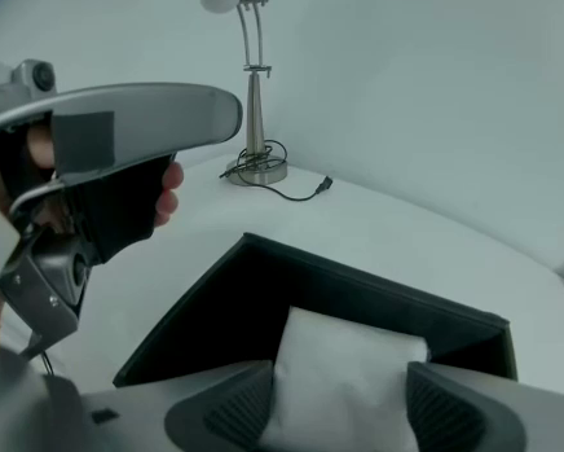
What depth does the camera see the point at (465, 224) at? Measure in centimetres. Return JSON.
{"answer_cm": 31.8}
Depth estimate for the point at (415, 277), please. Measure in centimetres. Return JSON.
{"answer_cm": 21.6}
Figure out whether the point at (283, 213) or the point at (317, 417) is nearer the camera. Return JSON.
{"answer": "point at (317, 417)"}
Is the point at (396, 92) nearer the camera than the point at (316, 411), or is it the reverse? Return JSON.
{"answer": "point at (316, 411)"}
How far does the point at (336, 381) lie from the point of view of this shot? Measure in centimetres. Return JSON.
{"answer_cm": 7.1}
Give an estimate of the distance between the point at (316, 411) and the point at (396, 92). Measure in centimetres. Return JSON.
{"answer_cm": 49.9}
